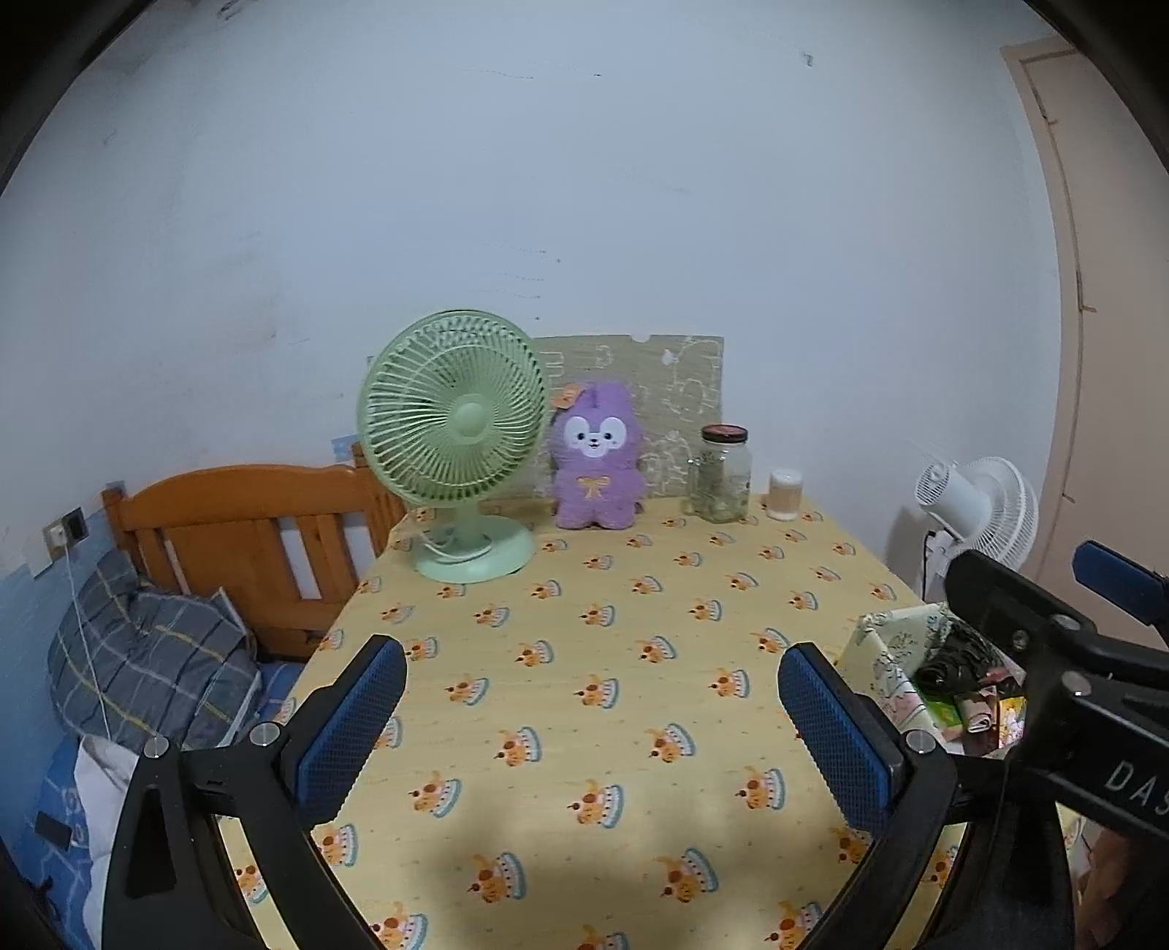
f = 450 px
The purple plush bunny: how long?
22.1 cm
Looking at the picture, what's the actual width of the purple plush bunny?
12.3 cm
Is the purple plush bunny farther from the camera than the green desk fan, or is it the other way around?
The purple plush bunny
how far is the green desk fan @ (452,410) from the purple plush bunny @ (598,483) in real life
27.5 cm
